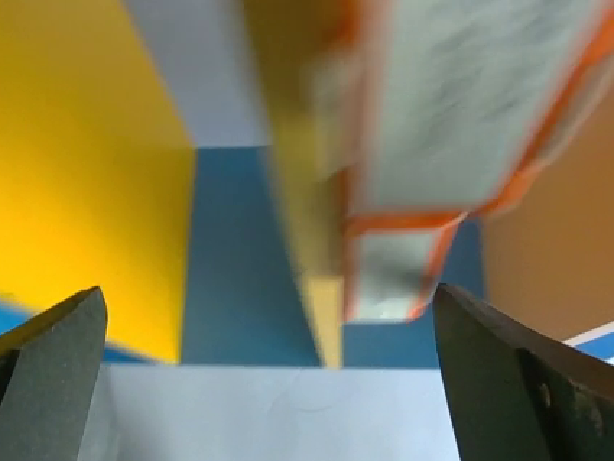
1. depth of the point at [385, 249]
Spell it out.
Thirteen centimetres.
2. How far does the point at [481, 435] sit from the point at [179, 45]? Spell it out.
Fifty-eight centimetres.
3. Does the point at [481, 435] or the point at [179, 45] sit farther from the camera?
The point at [179, 45].
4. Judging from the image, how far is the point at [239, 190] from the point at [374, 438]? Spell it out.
Forty centimetres.
